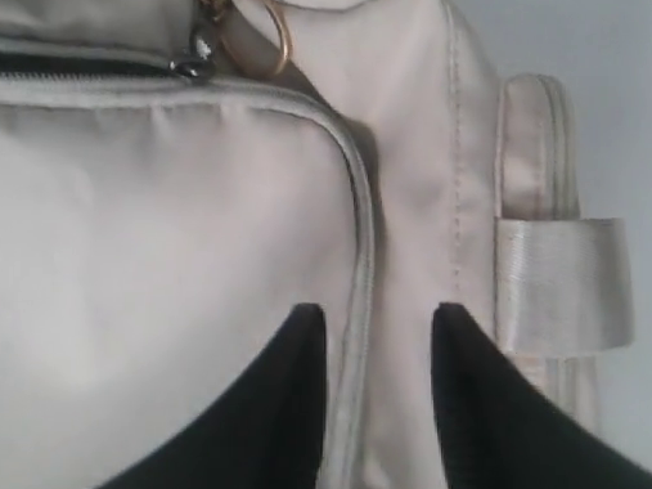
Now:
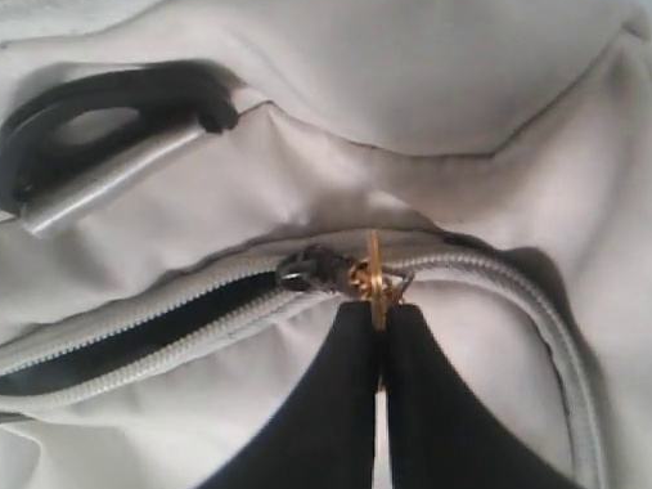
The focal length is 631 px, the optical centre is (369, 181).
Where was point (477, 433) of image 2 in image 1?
on the gripper
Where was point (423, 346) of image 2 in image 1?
on the gripper
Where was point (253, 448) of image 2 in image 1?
on the gripper
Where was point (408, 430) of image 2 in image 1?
on the gripper
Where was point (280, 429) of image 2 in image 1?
on the gripper
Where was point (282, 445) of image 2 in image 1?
on the gripper
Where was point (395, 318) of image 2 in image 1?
on the gripper
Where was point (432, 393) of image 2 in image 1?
on the gripper
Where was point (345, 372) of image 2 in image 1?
on the gripper
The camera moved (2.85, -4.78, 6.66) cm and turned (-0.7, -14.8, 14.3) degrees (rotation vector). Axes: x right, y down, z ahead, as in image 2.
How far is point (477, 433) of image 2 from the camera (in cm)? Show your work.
Match in image 1: it moves with the camera, so can't triangulate
Estimated depth ≈ 7.5 cm
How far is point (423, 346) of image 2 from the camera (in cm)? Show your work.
Match in image 1: it moves with the camera, so can't triangulate
Estimated depth ≈ 9.7 cm
